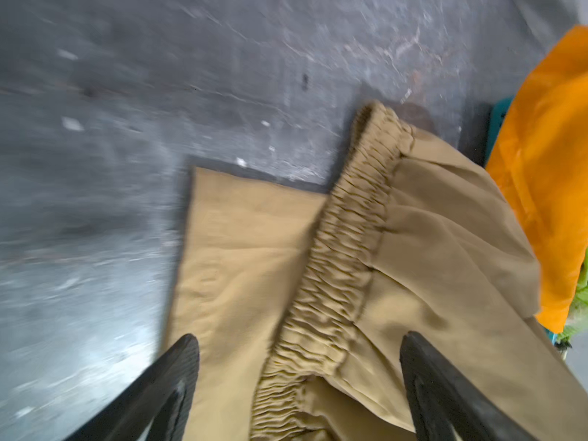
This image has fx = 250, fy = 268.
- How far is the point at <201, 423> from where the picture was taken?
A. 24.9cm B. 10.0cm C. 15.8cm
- C
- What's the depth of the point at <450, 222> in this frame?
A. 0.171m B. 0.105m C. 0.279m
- A
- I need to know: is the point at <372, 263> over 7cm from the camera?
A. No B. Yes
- B
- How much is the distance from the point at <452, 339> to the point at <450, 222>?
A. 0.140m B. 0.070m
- B
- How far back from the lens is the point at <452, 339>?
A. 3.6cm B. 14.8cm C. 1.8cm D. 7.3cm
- B
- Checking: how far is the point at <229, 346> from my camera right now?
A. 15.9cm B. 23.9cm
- A
